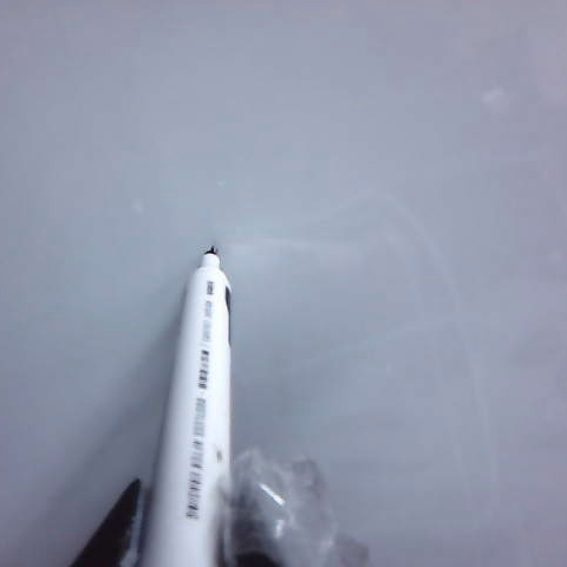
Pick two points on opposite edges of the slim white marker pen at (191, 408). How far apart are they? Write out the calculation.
Actual span ≈ 1.3 cm
Edges: (166, 405), (229, 414)
Span in the image = sqrt((229 - 166)^2 + (414 - 405)^2) = 64 px
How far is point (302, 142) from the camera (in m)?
0.171
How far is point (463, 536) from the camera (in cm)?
18.5
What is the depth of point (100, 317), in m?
0.203
